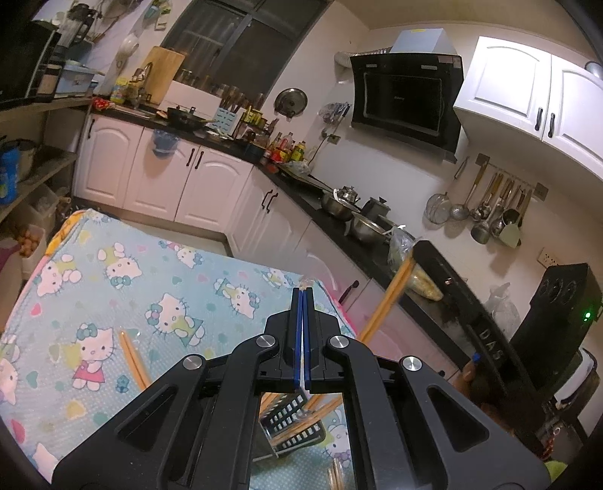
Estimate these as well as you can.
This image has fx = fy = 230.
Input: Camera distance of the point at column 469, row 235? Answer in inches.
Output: 35.9
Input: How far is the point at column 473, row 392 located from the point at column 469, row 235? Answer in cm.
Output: 106.0
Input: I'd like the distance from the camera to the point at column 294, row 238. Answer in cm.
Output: 104.2
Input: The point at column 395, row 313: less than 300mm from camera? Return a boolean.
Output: False
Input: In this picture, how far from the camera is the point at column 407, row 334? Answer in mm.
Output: 552
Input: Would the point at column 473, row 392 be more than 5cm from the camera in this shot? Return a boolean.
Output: True
